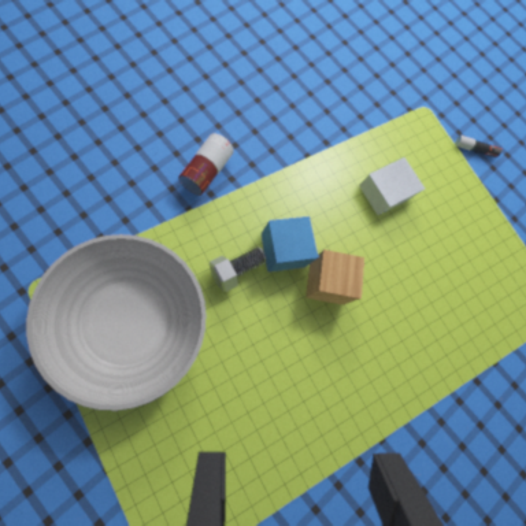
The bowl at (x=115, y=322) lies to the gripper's left.
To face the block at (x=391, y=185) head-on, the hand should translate 12.6cm to the right and 4.6cm up.
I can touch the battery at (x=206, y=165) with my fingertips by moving 3.9cm to the left, 6.5cm up and 25.2cm forward.
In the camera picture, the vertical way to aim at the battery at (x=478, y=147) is up.
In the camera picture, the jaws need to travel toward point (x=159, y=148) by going up.
